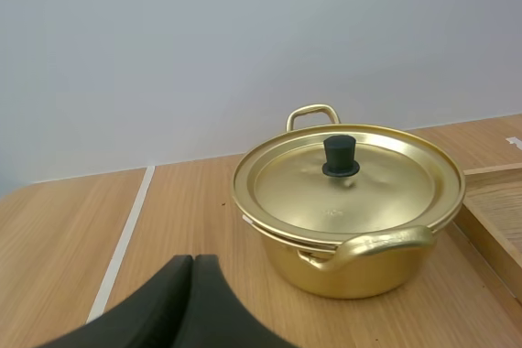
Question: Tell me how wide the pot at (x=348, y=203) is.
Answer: 16.5 centimetres

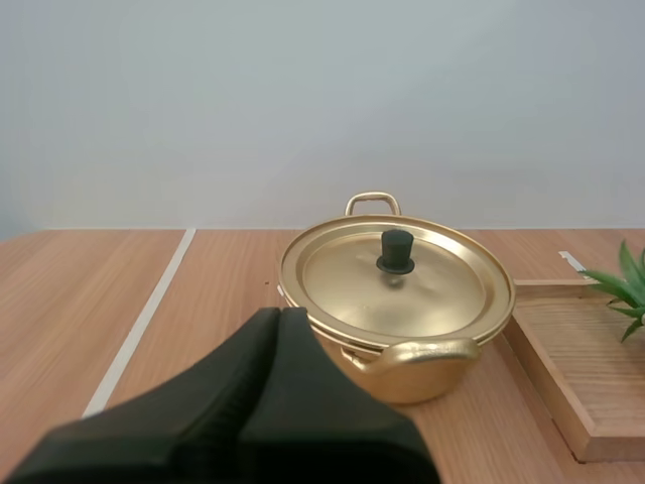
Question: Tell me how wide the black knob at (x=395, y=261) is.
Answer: 2.0 centimetres

